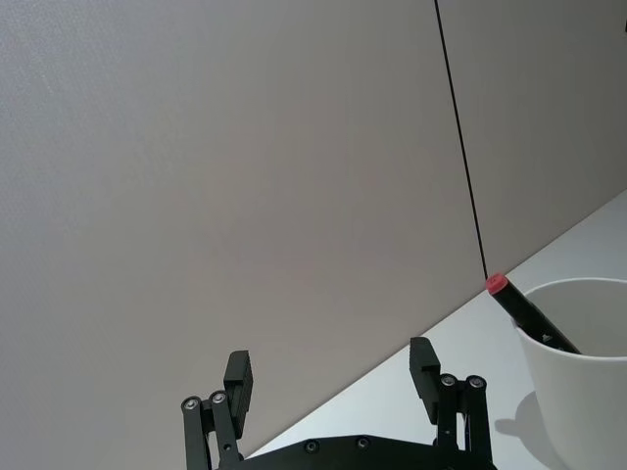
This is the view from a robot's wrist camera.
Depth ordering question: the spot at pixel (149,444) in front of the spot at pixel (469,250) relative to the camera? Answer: yes
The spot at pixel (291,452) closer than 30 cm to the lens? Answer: yes
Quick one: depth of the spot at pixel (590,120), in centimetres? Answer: 56.9 cm from the camera.
